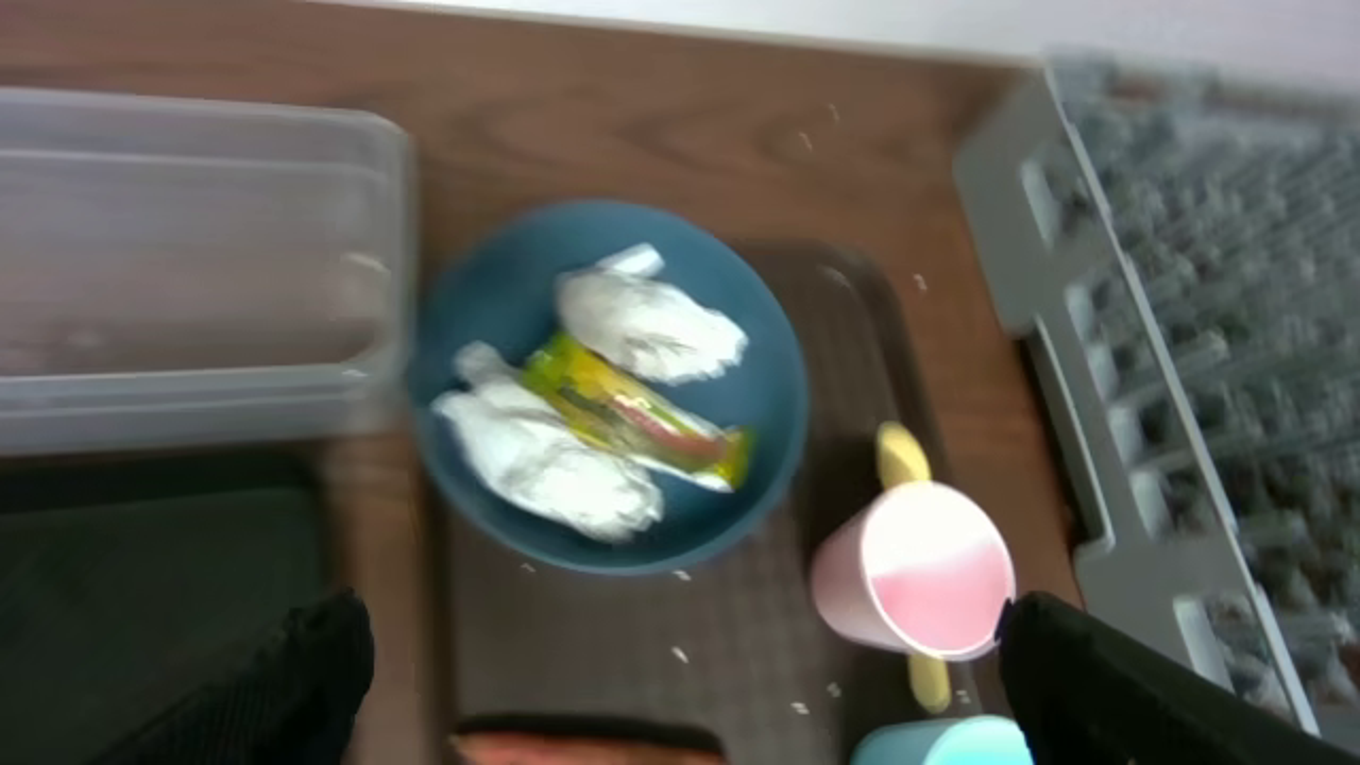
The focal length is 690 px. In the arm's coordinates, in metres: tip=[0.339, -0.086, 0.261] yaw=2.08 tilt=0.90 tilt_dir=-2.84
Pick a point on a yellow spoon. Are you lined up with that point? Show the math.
Yellow spoon: at (904, 466)
Going straight down, the gripper lands at: (541, 669)
Gap right in the image ≈ 0.203 m
Gap up in the image ≈ 0.115 m
Image right, in the arm's axes = (cos(yaw), sin(yaw)) = (cos(2.08), sin(2.08)) = (-0.487, 0.873)
Image up, in the arm's axes = (-sin(yaw), cos(yaw)) = (-0.873, -0.487)
Move = gap right × image right + gap up × image up = 0.203 × (-0.487, 0.873) + 0.115 × (-0.873, -0.487) = (-0.199, 0.121) m
New position = tip + move = (0.339, -0.086) + (-0.199, 0.121) = (0.140, 0.035) m
Distance to move = √((-0.199)² + 0.121²) = 0.233 m
Lined up (within 0.02 m)? 0.233 ≥ 0.02, so no
